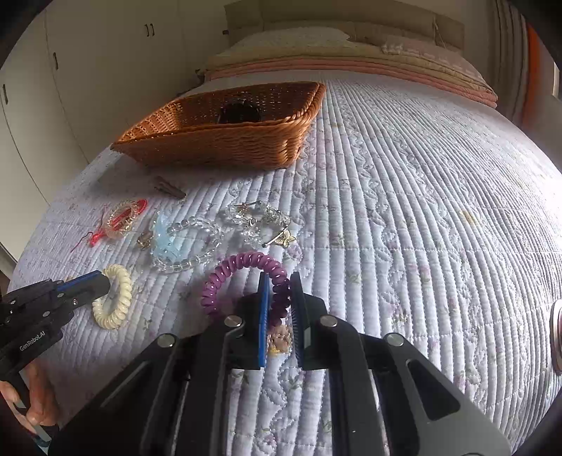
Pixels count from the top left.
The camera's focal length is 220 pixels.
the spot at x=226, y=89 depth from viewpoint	11.9 inches
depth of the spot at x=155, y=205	8.3 inches
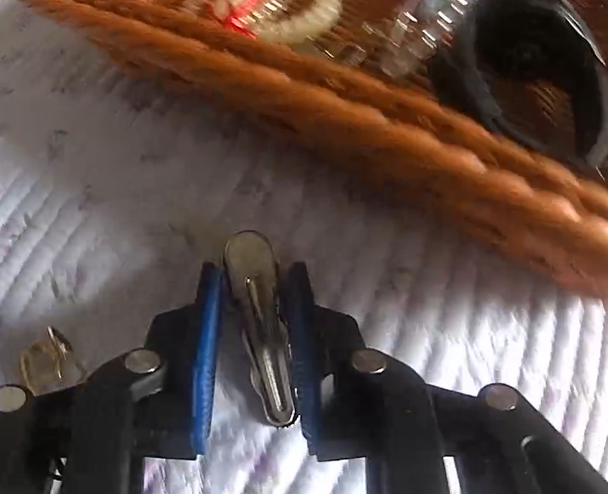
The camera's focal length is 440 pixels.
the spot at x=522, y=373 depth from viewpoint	4.8 inches
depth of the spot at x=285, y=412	4.5 inches
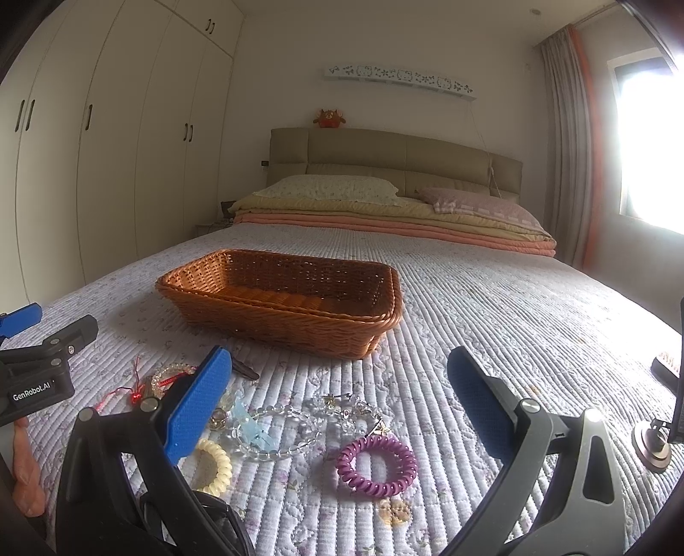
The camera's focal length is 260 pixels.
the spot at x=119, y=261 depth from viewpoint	40.0 inches
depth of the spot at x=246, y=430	6.6 inches
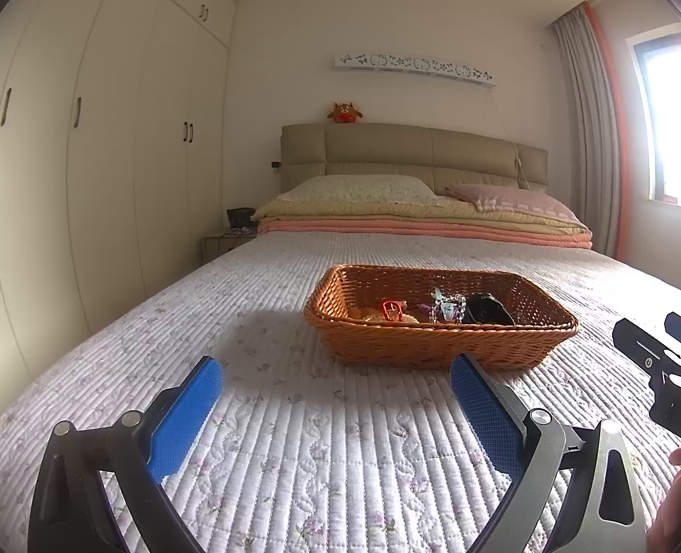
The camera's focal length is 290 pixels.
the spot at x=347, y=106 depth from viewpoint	66.1 inches
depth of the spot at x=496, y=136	66.3 inches
